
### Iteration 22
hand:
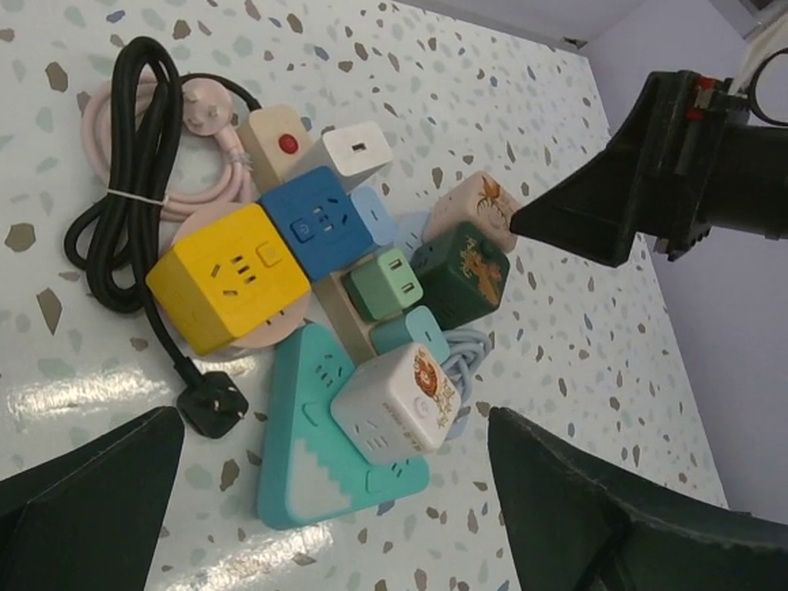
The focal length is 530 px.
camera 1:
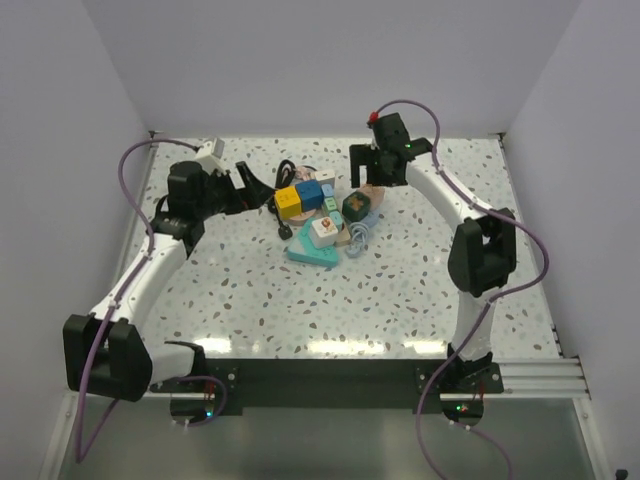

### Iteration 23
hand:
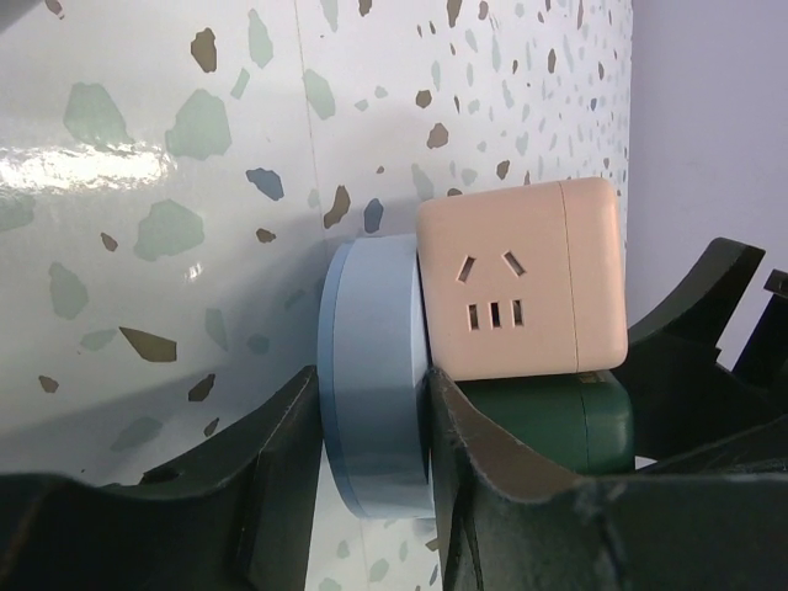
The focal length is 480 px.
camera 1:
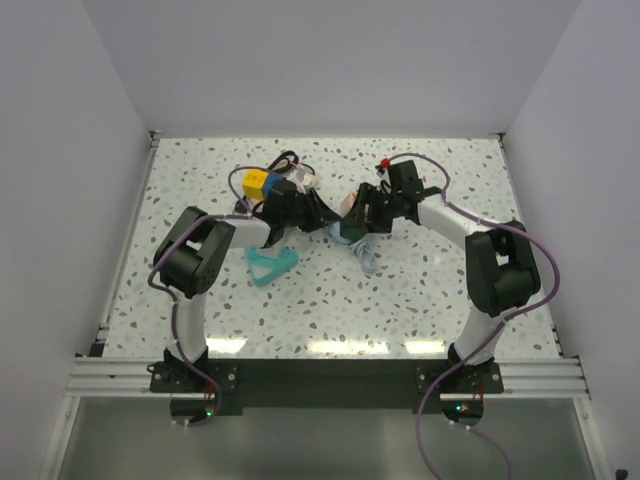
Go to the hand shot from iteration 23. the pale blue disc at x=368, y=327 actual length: 8.8cm.
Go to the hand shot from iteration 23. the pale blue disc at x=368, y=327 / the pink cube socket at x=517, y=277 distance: 4.4cm.
